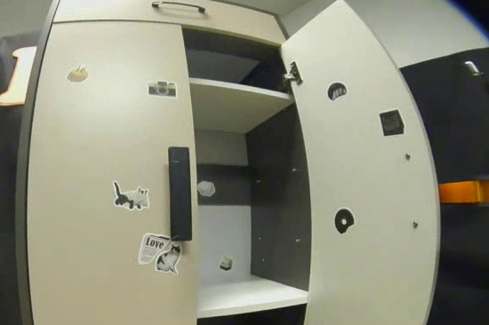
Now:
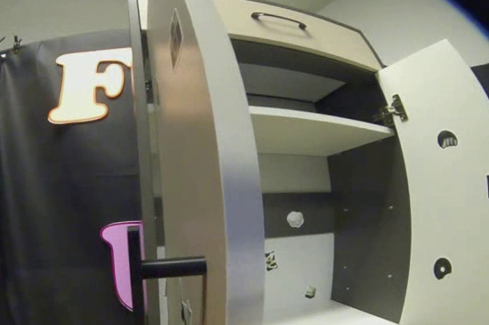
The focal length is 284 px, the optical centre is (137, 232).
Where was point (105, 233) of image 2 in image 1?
hidden
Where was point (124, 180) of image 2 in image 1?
hidden
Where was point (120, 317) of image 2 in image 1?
hidden
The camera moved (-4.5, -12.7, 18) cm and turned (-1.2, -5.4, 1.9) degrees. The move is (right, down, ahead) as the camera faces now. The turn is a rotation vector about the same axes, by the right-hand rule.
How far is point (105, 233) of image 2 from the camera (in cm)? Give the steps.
In image 1: hidden, so can't triangulate
Depth by eye: about 37.5 cm
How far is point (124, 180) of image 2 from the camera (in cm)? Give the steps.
In image 1: hidden, so can't triangulate
Depth by eye: about 37.6 cm
